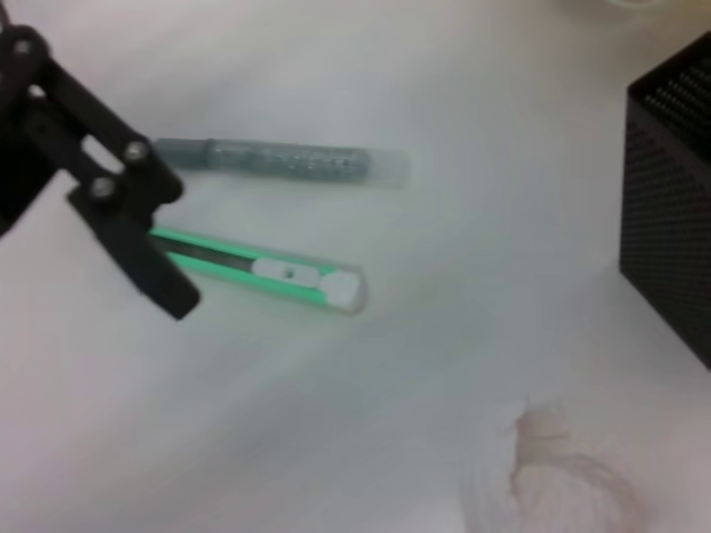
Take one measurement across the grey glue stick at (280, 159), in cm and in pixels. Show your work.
Physical size: about 1.6 cm
Opposite edges: (279, 178), (281, 143)
Size in pixels = sqrt((281 - 279)^2 + (178 - 143)^2) = 35 px
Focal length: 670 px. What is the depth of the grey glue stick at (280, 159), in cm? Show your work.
Depth = focal length * physical size / size in pixels = 670 * 1.6 / 35 = 30.6 cm
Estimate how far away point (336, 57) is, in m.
0.335
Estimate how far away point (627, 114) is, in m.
0.166
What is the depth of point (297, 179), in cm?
31.2
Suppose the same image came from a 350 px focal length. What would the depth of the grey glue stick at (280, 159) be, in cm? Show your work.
Depth = focal length * physical size / size in pixels = 350 * 1.6 / 35 = 16.0 cm
